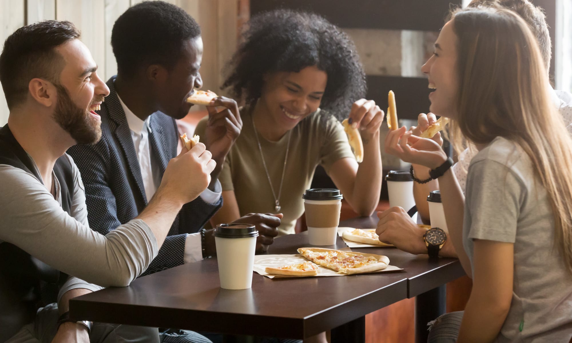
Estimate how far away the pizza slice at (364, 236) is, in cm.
290.3
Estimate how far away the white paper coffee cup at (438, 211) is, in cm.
290.6
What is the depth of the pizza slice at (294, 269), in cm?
260.6
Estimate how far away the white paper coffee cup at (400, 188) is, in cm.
324.7
